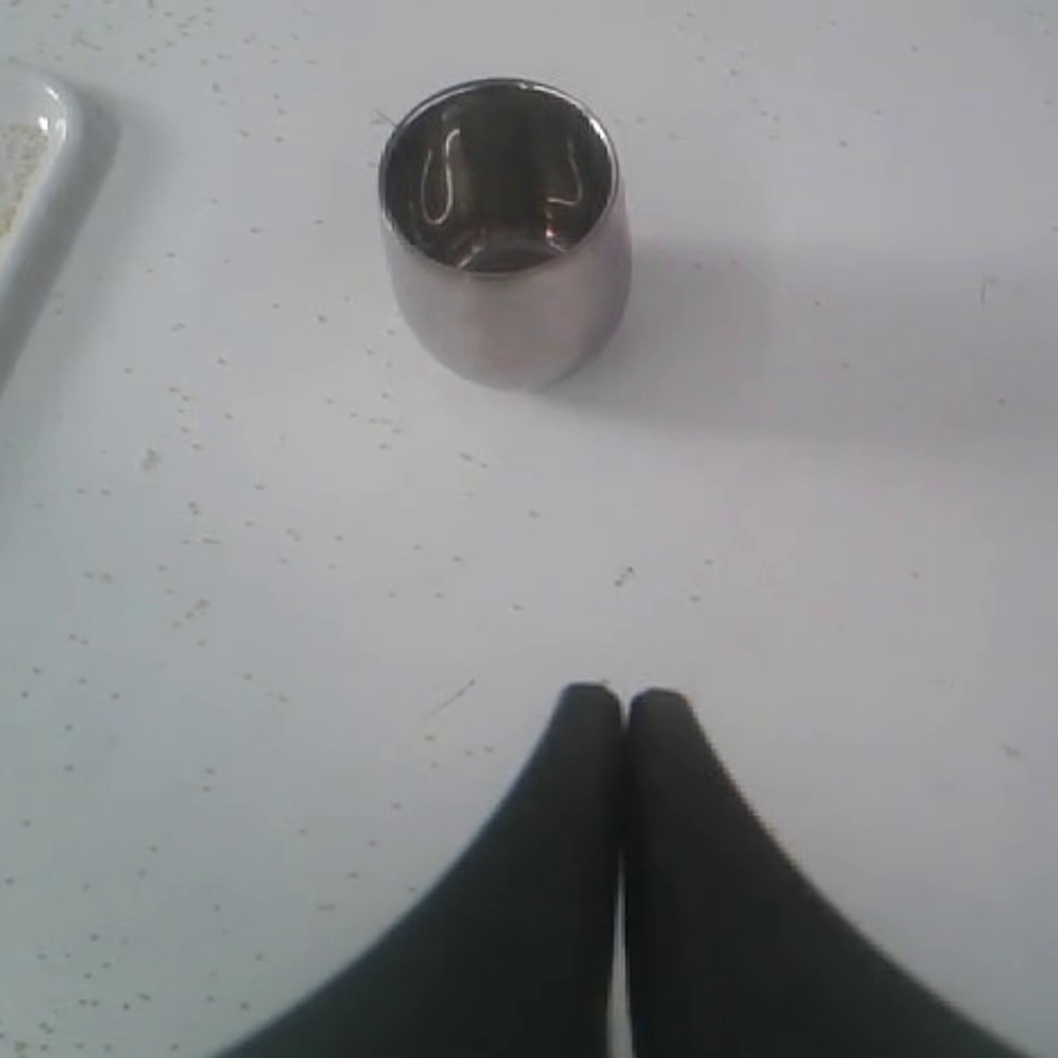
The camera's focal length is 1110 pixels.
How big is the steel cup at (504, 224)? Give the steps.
Physical span ≈ 9.2 cm
Edge pixels: (482, 79), (530, 391)
Apparent span = sqrt((530 - 482)^2 + (391 - 79)^2) = 316 px
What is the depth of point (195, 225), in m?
0.40
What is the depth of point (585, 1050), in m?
0.06
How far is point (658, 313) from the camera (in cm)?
38.2
